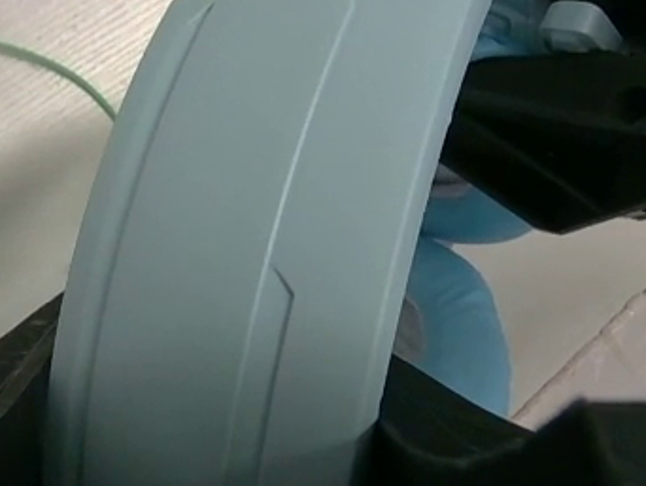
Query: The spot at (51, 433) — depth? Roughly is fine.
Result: 9cm
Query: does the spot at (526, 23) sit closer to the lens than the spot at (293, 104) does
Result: no
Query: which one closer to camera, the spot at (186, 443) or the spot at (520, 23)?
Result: the spot at (186, 443)
